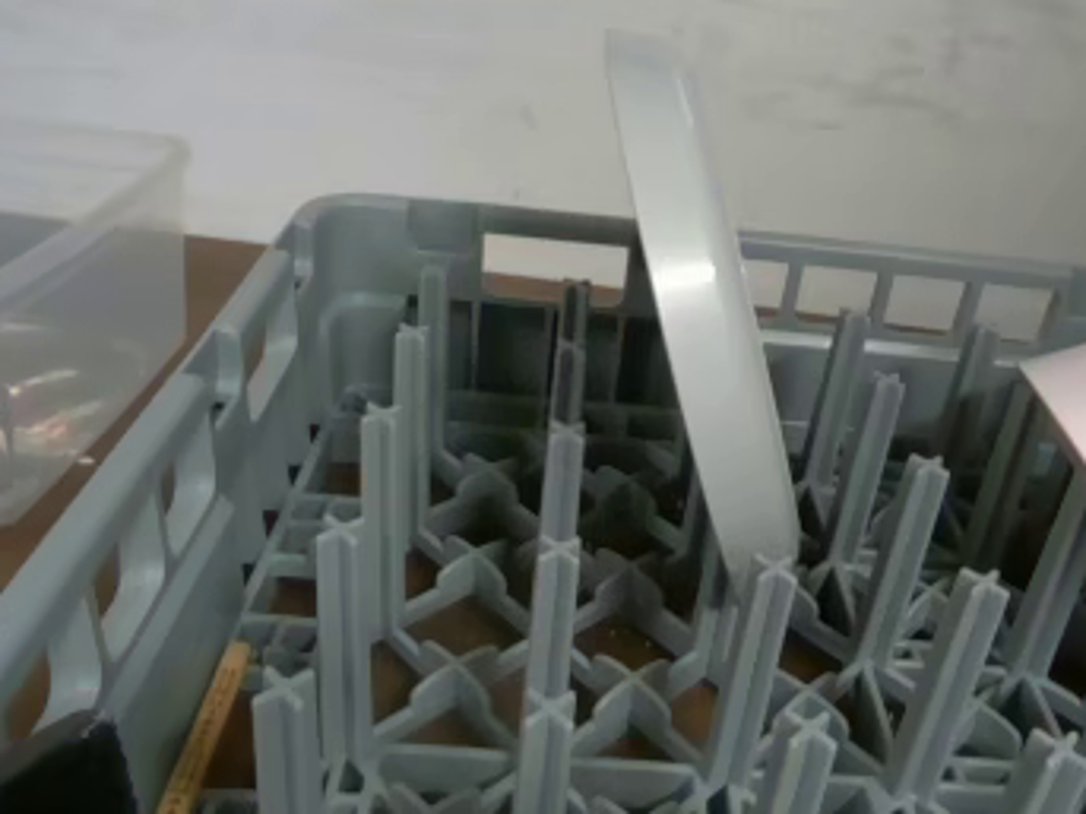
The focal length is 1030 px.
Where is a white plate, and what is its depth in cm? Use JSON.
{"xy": [736, 495], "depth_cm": 27.2}
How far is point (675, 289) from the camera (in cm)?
26.4
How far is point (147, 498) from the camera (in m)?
0.260
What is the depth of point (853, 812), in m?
0.292
